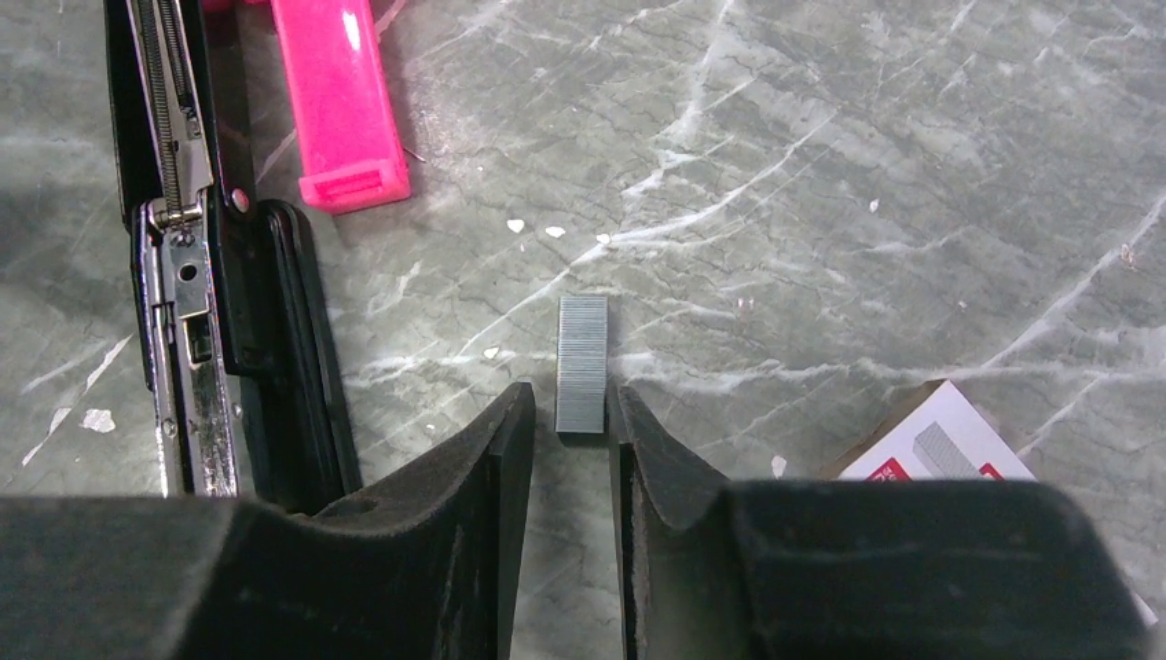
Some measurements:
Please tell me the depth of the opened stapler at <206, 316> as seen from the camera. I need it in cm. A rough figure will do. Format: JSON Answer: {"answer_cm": 13}
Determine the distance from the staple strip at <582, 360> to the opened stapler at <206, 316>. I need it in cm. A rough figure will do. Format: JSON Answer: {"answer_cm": 9}
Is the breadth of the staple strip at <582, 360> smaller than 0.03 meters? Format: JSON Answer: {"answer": true}
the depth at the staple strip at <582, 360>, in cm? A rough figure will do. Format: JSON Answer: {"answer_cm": 15}
